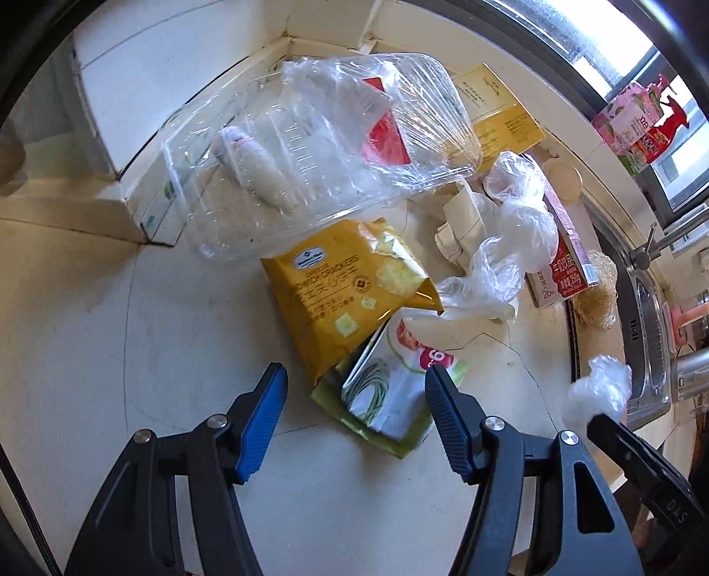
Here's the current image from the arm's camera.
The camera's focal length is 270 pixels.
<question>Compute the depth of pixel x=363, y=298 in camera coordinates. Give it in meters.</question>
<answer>Estimated at 0.11 m.</answer>
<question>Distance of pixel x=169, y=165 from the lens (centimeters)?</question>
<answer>12 cm from the camera.</answer>
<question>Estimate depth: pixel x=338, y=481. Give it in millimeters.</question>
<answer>It's 111 mm away.</answer>
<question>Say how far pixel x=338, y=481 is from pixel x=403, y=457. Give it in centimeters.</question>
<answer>Just about 4 cm.</answer>
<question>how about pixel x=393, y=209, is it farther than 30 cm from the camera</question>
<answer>No</answer>
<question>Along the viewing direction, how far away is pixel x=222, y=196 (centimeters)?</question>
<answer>15 cm from the camera.</answer>
